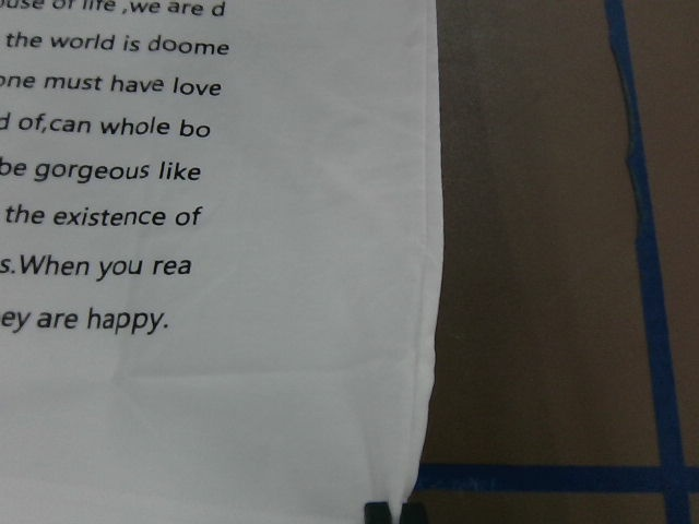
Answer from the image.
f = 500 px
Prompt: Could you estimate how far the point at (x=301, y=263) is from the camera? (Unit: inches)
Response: About 8.5 in.

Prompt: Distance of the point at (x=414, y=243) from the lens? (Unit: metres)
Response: About 0.220 m.

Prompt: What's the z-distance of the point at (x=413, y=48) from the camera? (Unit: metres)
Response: Its depth is about 0.241 m.

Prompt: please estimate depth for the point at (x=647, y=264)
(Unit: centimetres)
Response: Close to 22.3 cm.

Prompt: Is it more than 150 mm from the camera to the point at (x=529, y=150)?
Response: yes

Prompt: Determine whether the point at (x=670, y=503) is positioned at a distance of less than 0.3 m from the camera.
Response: yes

